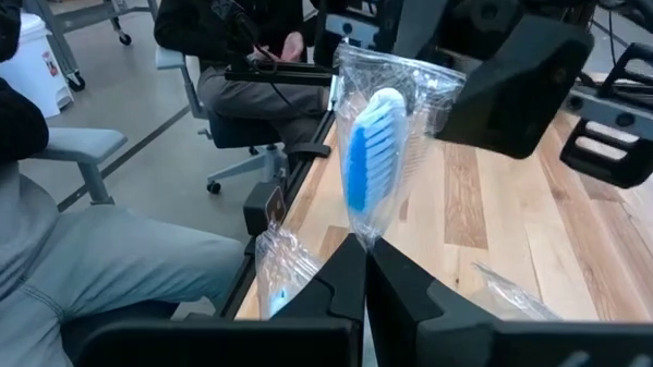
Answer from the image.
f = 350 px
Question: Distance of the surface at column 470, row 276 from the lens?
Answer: 13.9 inches

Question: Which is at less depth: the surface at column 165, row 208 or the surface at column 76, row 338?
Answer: The surface at column 76, row 338

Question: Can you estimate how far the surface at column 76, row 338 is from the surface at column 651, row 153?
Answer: 32.4 inches

